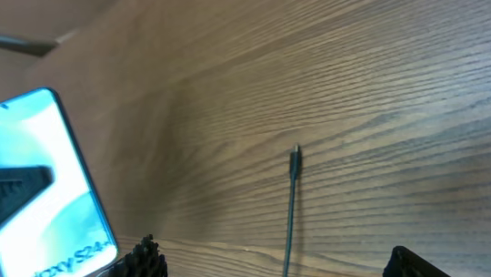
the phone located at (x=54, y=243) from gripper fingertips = 210 mm
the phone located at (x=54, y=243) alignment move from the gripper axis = left 169 mm; down 81 mm
